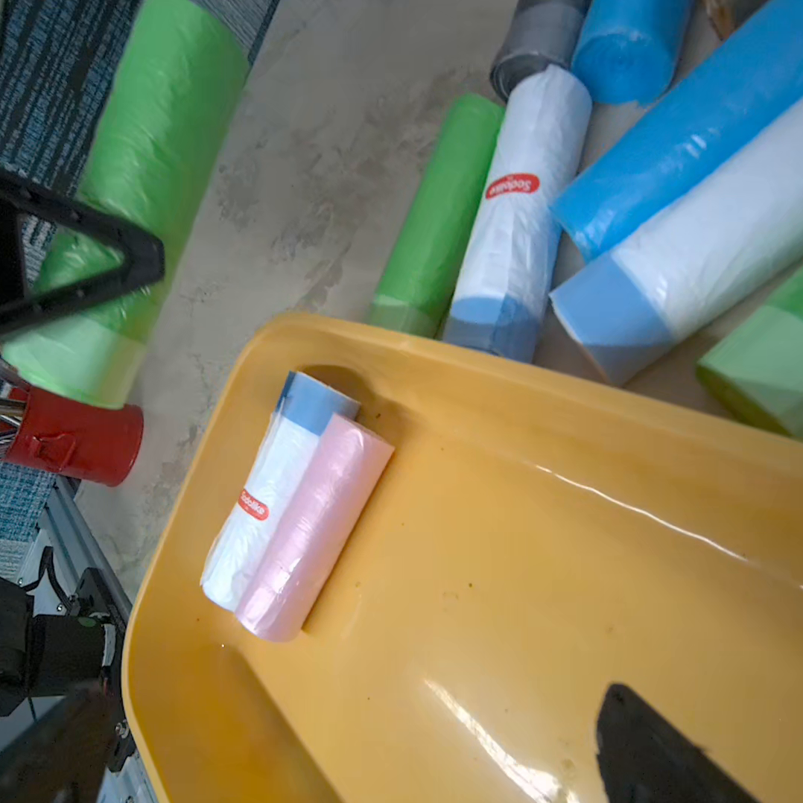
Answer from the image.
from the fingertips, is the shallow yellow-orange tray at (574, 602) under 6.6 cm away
nope
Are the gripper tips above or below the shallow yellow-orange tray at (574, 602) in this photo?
below
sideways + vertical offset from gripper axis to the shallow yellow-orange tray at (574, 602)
right 9.6 cm, then down 7.3 cm
